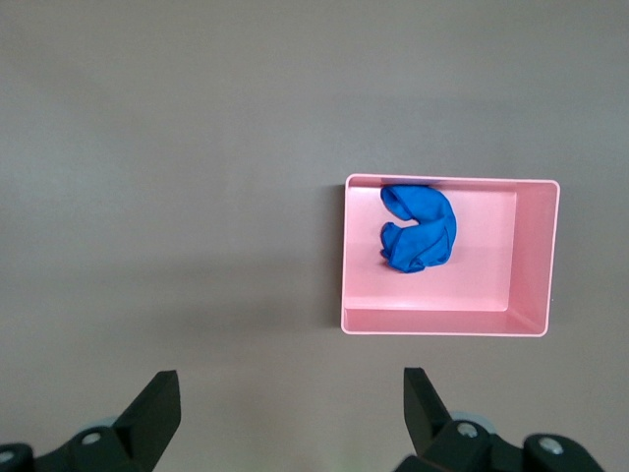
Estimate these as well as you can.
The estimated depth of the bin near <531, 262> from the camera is 631mm.
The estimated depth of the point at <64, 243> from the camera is 667mm.
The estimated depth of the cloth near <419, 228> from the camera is 638mm.
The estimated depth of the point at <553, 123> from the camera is 658mm.
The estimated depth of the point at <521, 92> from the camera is 652mm.
